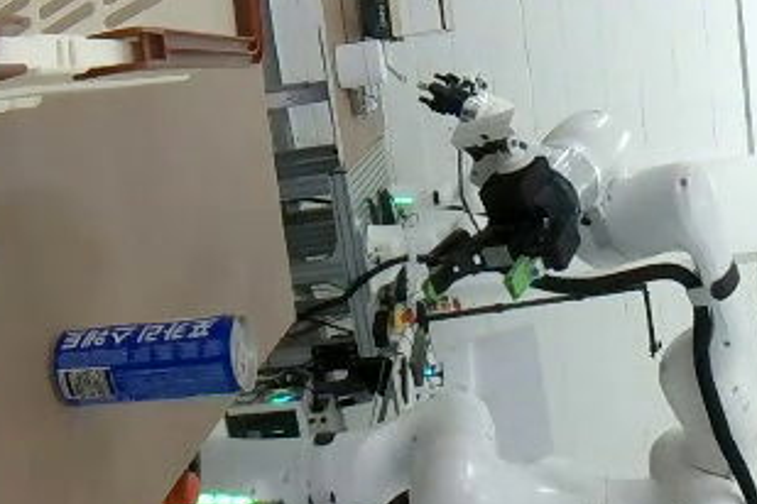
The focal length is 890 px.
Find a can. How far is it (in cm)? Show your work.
Pixel: (184, 355)
Endpoints: (151, 323), (158, 399)
Apparent span = √((158 - 151)² + (399 - 323)²) = 76 px
Physical span ≈ 4.9 cm
Depth = focal length · physical span / apparent span = 890 · 4.9 / 76 = 57.4 cm
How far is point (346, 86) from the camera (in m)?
2.648
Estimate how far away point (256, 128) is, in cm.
112.1
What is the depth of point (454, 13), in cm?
418.8
